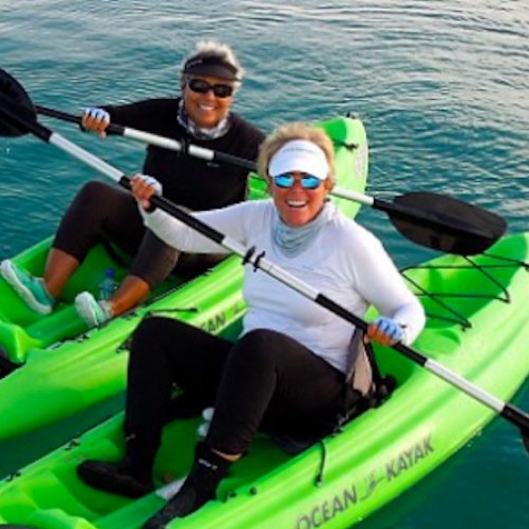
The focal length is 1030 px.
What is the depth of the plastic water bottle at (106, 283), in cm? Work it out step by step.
Opposite edges: (114, 269), (101, 299)
Physical size ≈ 21.5 cm
Size in the image = √((114 - 101)² + (299 - 269)²) = 33 px
Depth = focal length × physical size / size in the image = 1030 × 21.5 / 33 = 671.1 cm
